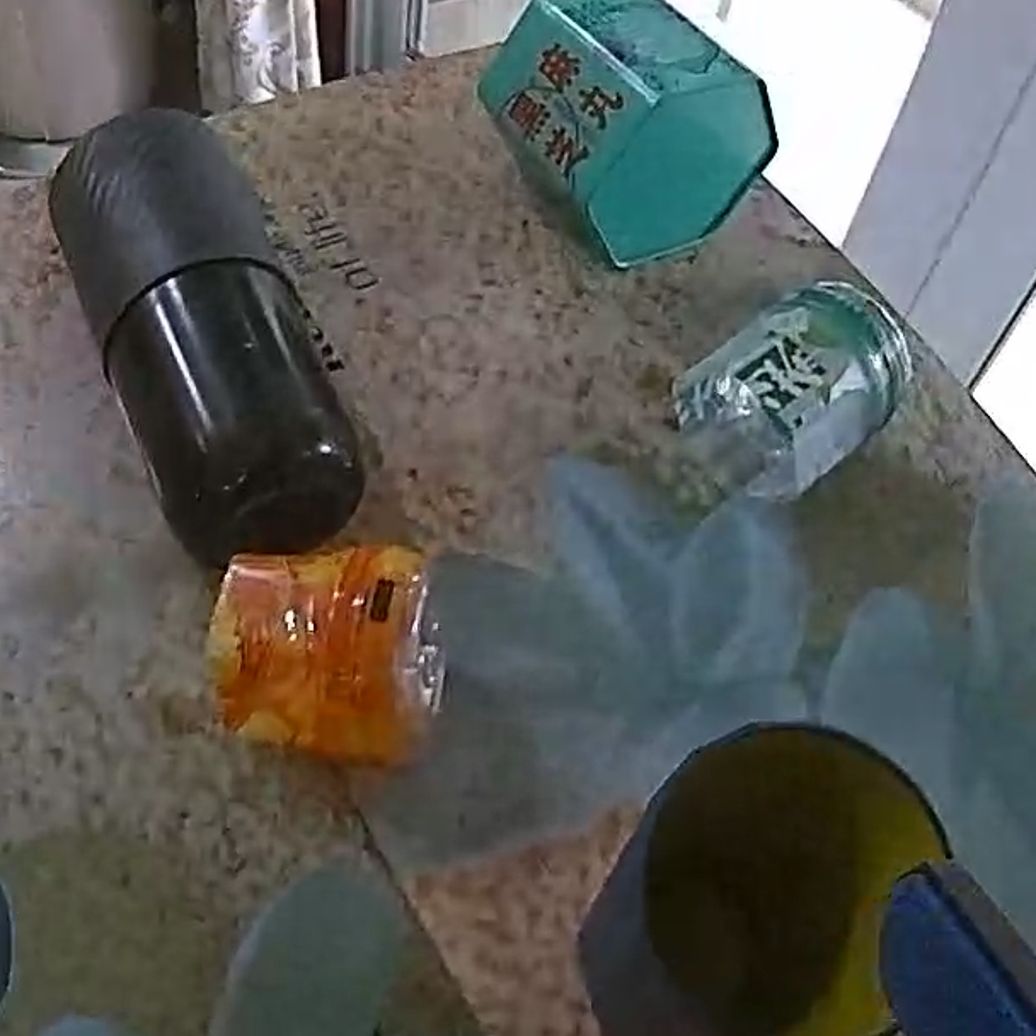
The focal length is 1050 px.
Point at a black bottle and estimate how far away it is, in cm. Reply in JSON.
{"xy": [212, 363], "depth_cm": 32.4}
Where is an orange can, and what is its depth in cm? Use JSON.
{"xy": [326, 663], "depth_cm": 28.2}
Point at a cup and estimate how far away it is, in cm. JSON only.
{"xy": [733, 926], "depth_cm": 29.7}
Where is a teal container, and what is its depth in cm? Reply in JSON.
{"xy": [610, 94], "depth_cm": 38.4}
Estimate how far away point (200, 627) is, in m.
0.350
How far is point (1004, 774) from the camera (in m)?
0.345
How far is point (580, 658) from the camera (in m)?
0.357
